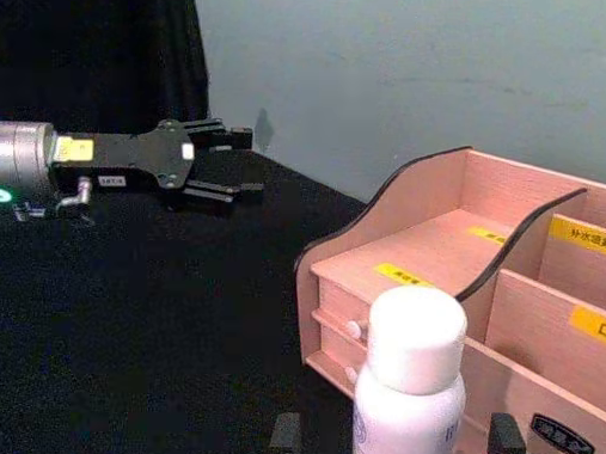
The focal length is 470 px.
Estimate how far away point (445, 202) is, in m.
0.41
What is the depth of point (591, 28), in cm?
37.6
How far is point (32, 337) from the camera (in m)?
0.37
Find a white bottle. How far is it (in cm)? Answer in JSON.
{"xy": [409, 386], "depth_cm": 16.5}
